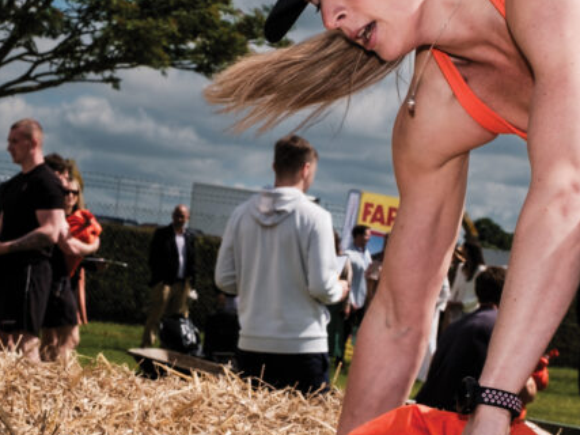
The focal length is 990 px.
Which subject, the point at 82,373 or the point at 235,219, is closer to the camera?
the point at 82,373

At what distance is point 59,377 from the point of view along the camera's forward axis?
10.5ft

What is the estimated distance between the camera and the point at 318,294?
235 inches

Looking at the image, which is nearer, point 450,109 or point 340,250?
point 450,109

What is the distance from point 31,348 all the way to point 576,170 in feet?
19.1

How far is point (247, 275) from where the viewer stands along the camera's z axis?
6.21 m

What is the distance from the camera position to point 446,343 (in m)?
4.71

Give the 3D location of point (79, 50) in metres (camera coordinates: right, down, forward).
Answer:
(-3.89, -3.08, 18.50)

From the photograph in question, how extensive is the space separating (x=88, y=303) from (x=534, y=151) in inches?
713

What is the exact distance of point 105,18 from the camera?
18145 millimetres

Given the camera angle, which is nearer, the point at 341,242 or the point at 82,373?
the point at 82,373

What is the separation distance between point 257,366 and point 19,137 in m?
2.56

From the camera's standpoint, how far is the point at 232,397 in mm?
3087

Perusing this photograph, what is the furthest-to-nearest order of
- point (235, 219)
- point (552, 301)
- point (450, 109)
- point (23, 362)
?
point (235, 219) → point (23, 362) → point (450, 109) → point (552, 301)

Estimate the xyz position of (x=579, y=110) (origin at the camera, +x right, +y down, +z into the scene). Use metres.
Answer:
(0.51, -0.19, 1.73)

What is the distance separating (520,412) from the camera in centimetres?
174

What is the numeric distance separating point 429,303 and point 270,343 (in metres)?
3.72

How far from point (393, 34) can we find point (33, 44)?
56.3 feet

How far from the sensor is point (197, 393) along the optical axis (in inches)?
120

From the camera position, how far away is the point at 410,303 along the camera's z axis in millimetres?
2384

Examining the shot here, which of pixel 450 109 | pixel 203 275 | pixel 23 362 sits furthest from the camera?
pixel 203 275

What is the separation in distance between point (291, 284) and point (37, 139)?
96.2 inches

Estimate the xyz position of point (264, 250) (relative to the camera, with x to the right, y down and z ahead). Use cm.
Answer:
(-16, 21, 616)
